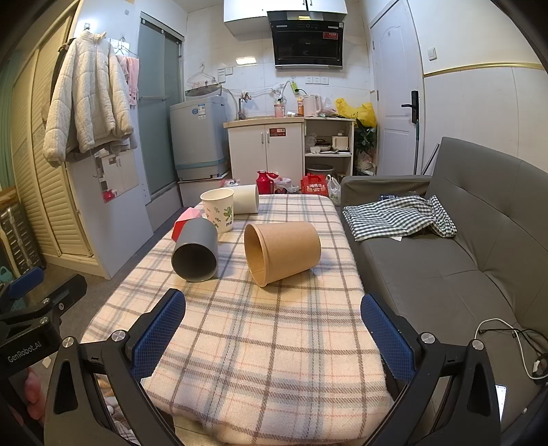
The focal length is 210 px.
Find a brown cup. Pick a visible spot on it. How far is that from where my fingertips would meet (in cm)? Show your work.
Where the fingertips would meet: at (275, 289), depth ~ 12.9 cm
Brown cup: at (278, 249), depth ~ 26.2 cm
Ahead = object depth - fingertip depth = 26.2 - 12.9 = 13.3 cm
Right of the fingertips ~ 0.4 cm
Down from the fingertips ~ -1.3 cm
Total distance = sqrt(ahead**2 + right**2 + down**2) = sqrt(13.3**2 + 0.4**2 + (-1.3)**2) = 13.4 cm
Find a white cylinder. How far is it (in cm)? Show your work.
Location: (246, 196)
Opposite edges: (244, 185), (246, 213)
Size in pixels = sqrt((246 - 244)**2 + (213 - 185)**2) = 28 px
Physical size ~ 6.6 cm
Depth = focal length * physical size / size in pixels = 210 * 6.6 / 28 = 49.5 cm
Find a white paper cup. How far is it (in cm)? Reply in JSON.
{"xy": [218, 202], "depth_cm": 40.3}
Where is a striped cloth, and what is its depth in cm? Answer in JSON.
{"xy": [280, 363], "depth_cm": 18.7}
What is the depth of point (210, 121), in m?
1.675
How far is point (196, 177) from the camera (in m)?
1.944
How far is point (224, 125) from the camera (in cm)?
176.6
